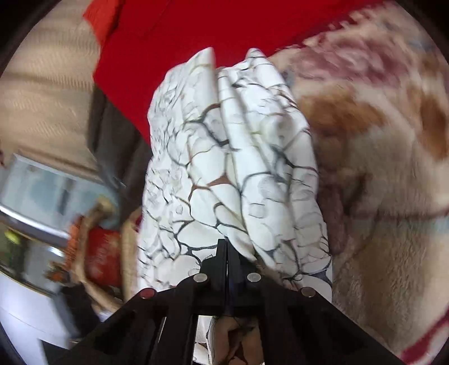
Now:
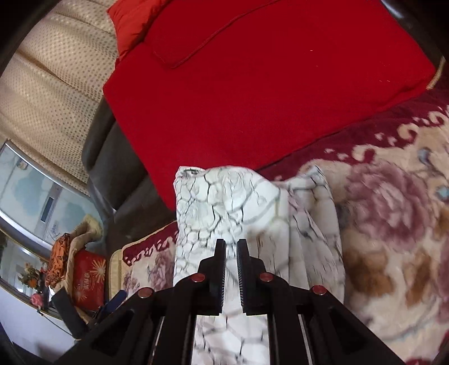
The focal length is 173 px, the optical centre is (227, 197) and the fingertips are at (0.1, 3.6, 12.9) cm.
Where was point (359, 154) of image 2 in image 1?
[311, 41]
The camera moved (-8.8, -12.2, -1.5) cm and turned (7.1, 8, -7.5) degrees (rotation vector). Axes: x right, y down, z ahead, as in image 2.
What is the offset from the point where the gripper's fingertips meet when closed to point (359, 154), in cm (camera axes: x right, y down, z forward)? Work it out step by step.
Same point in image 1: (311, 41)
Lens distortion: large, but it has little effect on this depth
Without the rotation = (311, 41) rotated by (-7.1, -8, 7.5) degrees = (292, 92)
Disparity in x = 292 - 359 = -67 px
Pixels from centre = 292 - 227 = 65 px
Depth = (focal length × move right - pixels from centre × move ahead) / disparity = (173 × (-8.8) - 65 × (-1.5)) / (-67) = (-1522.4 - (-97.5)) / (-67) = -1424.9 / (-67) = 21.3 cm
Right of the camera ≈ 21.4 cm
Down from the camera ≈ -7.0 cm
From the fingertips = (right, down, depth) - fingertips = (21.4, -7.0, 21.3) - (0.1, 3.6, 12.9) = (21.3, -10.6, 8.4) cm
Is that point where the fingertips would close? no
